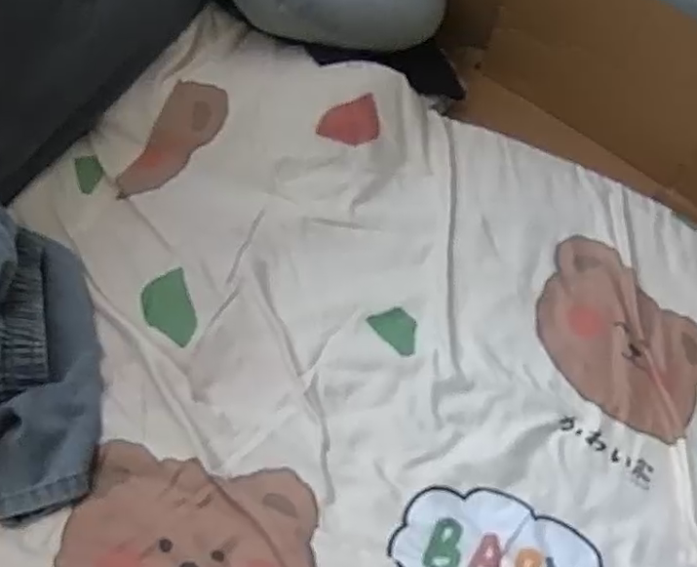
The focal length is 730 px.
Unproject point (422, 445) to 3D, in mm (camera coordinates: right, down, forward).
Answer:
(58, 128, 562)

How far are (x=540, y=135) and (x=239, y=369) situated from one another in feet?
1.58

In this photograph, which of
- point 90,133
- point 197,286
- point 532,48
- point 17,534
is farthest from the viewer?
point 532,48

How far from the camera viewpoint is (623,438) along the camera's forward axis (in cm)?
58.0

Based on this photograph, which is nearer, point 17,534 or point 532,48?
point 17,534

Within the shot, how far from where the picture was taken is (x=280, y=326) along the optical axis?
0.62 m

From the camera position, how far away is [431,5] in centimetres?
79.6

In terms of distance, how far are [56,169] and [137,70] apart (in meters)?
0.13

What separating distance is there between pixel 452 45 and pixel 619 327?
460mm

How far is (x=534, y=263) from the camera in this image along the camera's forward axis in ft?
2.26

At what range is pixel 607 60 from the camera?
792 millimetres

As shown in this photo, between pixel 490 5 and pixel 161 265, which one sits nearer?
pixel 161 265

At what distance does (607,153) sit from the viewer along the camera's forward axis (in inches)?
33.53

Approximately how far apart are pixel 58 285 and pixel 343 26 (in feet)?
1.28

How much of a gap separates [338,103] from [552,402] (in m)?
0.37

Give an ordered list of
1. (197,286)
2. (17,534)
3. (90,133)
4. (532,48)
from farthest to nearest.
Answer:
(532,48), (90,133), (197,286), (17,534)

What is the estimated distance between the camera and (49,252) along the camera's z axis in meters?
0.63

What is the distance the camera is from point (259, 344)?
61.1cm

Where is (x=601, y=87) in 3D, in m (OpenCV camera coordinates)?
(0.293, -0.248, 0.819)

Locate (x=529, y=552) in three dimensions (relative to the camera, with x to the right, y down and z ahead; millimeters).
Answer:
(137, 202, 511)

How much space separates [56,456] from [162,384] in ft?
0.34

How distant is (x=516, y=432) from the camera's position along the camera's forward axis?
1.884 ft

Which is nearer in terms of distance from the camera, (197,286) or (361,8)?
(197,286)
